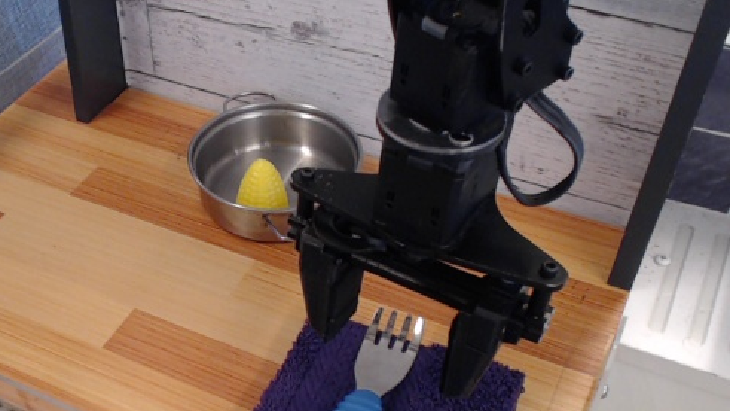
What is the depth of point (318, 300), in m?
0.347
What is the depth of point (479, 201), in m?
0.313
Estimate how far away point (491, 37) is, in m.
0.251
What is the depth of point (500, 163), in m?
0.318
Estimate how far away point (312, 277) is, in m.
0.340
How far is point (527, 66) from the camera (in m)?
0.257
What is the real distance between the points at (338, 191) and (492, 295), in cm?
6.6
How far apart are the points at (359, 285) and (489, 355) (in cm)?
7.1
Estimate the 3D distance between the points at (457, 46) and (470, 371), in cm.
12.3
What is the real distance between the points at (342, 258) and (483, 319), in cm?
5.6
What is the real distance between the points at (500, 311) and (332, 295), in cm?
6.6
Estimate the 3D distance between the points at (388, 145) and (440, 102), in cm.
2.7
